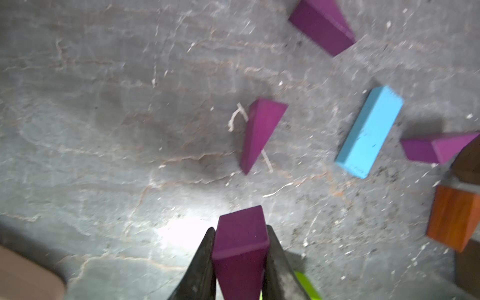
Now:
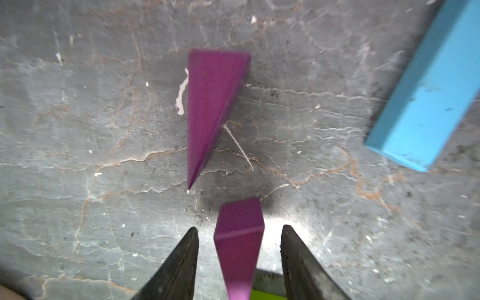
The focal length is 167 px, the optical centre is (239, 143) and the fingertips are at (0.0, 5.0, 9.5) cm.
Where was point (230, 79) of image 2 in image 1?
[276, 118]
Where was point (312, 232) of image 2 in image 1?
[305, 217]
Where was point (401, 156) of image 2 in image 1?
[354, 168]
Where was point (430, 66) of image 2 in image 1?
[365, 123]
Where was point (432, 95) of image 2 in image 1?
[366, 137]
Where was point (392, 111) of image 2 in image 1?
[348, 143]
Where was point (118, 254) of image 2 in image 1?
[163, 234]
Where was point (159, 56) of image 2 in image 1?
[223, 93]
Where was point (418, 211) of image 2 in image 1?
[362, 205]
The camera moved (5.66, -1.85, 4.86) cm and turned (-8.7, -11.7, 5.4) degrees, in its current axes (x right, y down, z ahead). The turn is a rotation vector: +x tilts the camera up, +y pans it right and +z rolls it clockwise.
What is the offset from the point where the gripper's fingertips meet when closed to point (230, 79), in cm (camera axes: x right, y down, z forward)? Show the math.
In image 1: (276, 118)
Lens distortion: small
With the camera's turn undone = (276, 118) rotated by (8.7, 11.7, -5.4) degrees = (312, 83)
Disparity in x = 312 - 230 = 82 px
Pixels from centre = 312 - 239 = 73 px
Depth = (focal length * move right - pixels from centre * move ahead) / disparity = (167 * 5.66 - 73 * 4.86) / 82 = (945.22 - 354.78) / 82 = 590.44 / 82 = 7.2 cm
Right of the camera ~ -0.4 cm
Down from the camera ~ -2.6 cm
From the fingertips = (right, down, depth) - fingertips = (-0.4, -2.6, 7.2) - (0.0, 5.0, 9.5) = (-0.4, -7.6, -2.3) cm
Is that point where the fingertips would close? no
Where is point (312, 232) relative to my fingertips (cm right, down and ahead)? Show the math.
In image 1: (305, 217)
Lens distortion: small
With the camera's turn undone = (305, 217) rotated by (8.7, 11.7, -5.4) degrees = (350, 186)
Disparity in y = 186 - 232 = -46 px
Pixels from centre = 186 - 143 = 43 px
Depth = (focal length * move down - pixels from centre * move ahead) / disparity = (167 * (-1.85) - 43 * 4.86) / (-46) = (-308.95 - 208.98) / (-46) = -517.93 / (-46) = 11.3 cm
Right of the camera ~ 5.0 cm
Down from the camera ~ 5.7 cm
From the fingertips = (right, down, depth) - fingertips = (5.0, 5.7, 11.3) - (0.0, 5.0, 9.5) = (5.0, 0.7, 1.8) cm
Is that point where the fingertips would close? maybe
